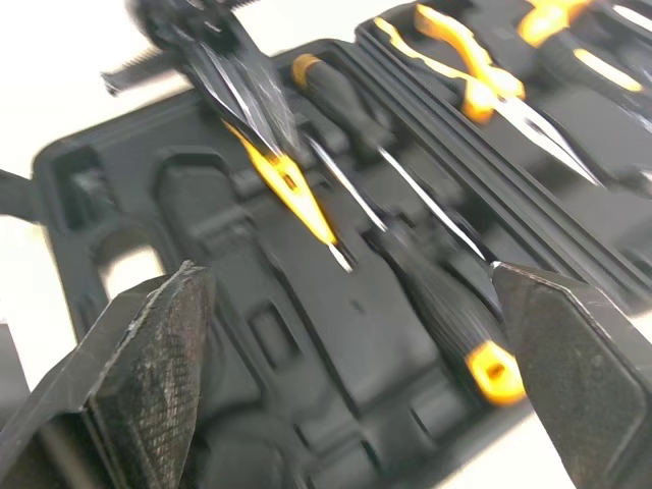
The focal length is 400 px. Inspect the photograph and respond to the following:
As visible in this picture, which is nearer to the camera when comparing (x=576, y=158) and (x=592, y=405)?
(x=592, y=405)

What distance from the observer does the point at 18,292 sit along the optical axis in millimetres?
202

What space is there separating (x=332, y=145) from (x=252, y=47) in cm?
6.2

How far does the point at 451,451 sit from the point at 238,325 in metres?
0.10

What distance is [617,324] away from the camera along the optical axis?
63 millimetres

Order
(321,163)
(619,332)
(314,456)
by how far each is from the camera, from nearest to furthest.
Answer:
1. (619,332)
2. (314,456)
3. (321,163)

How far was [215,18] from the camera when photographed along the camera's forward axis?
0.19 metres

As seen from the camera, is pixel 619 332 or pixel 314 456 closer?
pixel 619 332

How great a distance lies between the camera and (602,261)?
16.3cm

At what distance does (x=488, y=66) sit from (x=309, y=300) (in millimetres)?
173

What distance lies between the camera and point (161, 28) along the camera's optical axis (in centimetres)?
19.3

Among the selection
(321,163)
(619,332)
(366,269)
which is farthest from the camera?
(321,163)

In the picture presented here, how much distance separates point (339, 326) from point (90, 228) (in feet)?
0.40

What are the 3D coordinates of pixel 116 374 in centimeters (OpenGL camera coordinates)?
(-2.9, -1.8, -5.5)

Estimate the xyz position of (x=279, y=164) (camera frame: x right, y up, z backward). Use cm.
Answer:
(-2.3, 4.0, -20.1)

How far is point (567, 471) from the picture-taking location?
0.229ft

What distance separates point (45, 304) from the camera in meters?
0.20

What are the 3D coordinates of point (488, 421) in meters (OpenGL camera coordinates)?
(0.058, -0.063, -0.142)

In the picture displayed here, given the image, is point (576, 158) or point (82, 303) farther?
point (576, 158)

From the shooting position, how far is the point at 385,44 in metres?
0.24

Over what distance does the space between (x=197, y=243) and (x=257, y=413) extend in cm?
8.7

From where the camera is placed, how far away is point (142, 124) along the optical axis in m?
0.22

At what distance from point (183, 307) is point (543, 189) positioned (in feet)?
0.55
